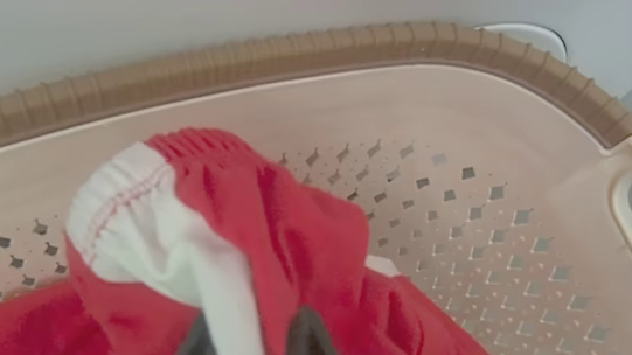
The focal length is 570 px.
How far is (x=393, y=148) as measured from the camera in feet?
0.73

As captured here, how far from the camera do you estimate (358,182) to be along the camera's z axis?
0.24 m

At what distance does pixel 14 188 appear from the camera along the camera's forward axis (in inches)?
7.40

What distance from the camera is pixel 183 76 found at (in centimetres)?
19.5

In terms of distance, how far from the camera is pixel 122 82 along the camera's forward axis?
7.41 inches

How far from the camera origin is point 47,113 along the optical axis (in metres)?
0.18

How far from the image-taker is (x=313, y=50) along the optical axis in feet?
0.68

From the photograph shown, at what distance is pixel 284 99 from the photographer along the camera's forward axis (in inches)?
8.39

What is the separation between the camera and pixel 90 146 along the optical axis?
0.19 meters

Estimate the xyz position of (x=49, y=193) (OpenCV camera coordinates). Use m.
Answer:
(-0.094, 0.005, 0.195)

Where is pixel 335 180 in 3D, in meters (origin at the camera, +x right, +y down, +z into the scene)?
(0.009, 0.002, 0.237)
